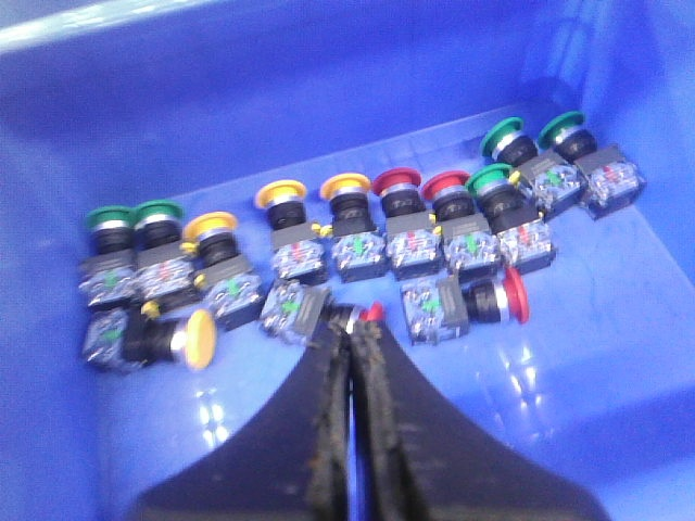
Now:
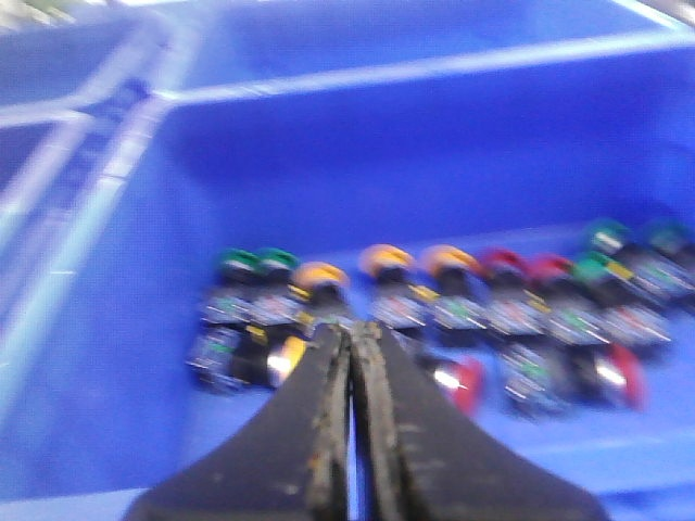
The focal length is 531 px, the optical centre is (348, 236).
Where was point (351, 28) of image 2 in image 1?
out of view
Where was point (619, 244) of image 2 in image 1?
[513, 141]
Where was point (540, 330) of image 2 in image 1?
[436, 255]
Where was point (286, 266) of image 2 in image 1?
[169, 216]
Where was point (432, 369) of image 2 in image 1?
[337, 318]
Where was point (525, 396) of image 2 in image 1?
[422, 329]
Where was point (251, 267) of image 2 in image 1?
[129, 223]
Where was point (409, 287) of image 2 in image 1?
[305, 224]
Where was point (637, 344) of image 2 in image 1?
[527, 260]
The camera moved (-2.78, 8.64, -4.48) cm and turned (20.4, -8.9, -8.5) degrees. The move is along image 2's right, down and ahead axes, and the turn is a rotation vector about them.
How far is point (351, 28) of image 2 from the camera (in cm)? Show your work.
Match in image 1: out of view, so can't triangulate
Depth ≈ 66.3 cm
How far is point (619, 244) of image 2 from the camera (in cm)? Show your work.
Match in image 1: (513, 141)
Lens distortion: small
Corrected for the turn = (513, 141) rotated by (-20.4, 8.9, 8.5) degrees = (610, 366)
Parallax in y = 366 - 244 = 122 px
Pixels from centre = 366 - 236 = 130 px
Depth = (focal length * move down - pixels from centre * move ahead) / parallax = (531 * 8.64 - 130 * (-4.48)) / 122 = (4587.84 - (-582.4)) / 122 = 5170.24 / 122 = 42.4 cm
